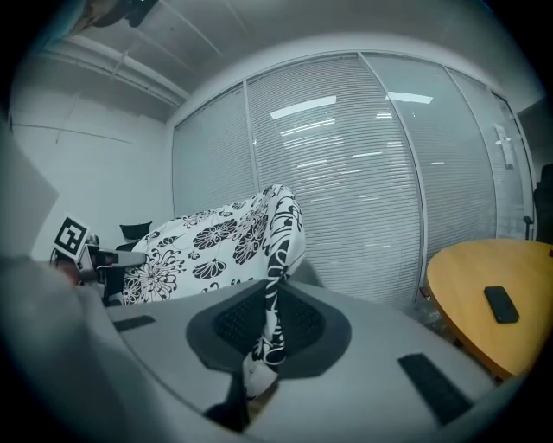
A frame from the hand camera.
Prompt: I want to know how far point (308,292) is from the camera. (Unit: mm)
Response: 79 mm from the camera.

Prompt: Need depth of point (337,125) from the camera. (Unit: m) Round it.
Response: Point (337,125) sits about 0.36 m away.

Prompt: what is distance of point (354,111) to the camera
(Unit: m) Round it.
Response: Around 0.31 m.

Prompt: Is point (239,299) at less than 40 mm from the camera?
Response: no

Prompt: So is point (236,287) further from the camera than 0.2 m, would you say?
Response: no

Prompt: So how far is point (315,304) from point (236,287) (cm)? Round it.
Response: Straight line: 5 cm.

